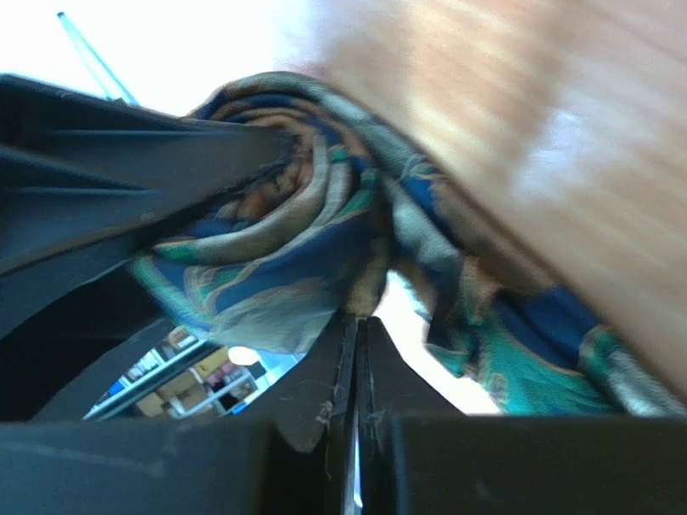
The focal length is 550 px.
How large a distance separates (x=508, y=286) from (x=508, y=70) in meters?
0.049

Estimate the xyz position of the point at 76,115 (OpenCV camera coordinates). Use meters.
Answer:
(-0.071, -0.038, 0.149)

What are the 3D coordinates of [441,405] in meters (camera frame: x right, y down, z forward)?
(0.015, 0.023, 0.085)

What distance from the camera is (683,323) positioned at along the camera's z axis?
85 mm

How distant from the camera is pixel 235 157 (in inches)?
5.47

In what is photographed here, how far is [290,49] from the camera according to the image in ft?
0.519

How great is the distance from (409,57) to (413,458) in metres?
0.094

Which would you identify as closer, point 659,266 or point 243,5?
point 659,266

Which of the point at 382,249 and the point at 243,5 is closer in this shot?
the point at 382,249

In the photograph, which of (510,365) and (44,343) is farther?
(44,343)

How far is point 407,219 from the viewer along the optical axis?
13.2cm

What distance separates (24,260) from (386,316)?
131 millimetres

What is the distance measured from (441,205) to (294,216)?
34 millimetres

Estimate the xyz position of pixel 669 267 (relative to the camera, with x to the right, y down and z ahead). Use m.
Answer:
(0.049, 0.002, 0.081)

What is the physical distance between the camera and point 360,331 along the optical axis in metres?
0.125

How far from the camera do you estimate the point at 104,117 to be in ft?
0.487

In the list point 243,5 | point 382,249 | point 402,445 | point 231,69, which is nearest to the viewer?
point 402,445

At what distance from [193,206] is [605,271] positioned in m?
0.090

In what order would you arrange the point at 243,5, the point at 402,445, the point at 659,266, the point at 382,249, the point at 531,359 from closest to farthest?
the point at 402,445
the point at 659,266
the point at 531,359
the point at 382,249
the point at 243,5

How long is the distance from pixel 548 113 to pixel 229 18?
13.6 cm

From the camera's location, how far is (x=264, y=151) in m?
0.139

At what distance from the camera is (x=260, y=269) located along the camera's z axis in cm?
12.5

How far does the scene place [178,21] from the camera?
24.5 cm
